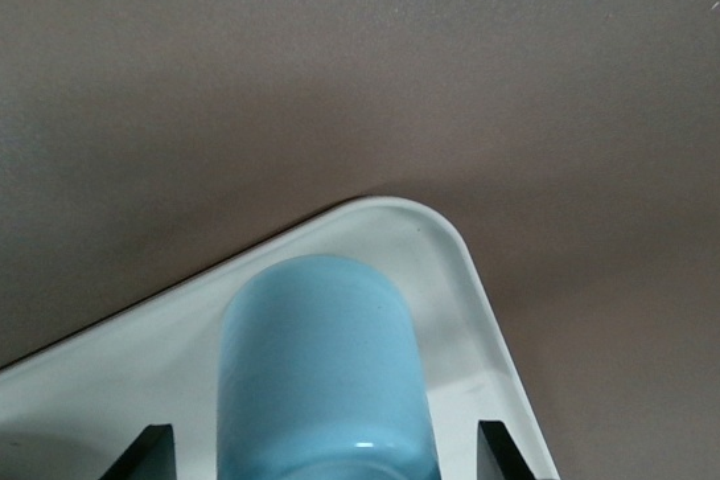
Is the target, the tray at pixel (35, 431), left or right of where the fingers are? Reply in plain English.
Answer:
Looks like left.
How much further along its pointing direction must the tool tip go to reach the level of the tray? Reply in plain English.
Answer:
0.034 m along the approach axis.
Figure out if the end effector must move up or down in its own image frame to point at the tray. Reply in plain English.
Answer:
Nudge it down.
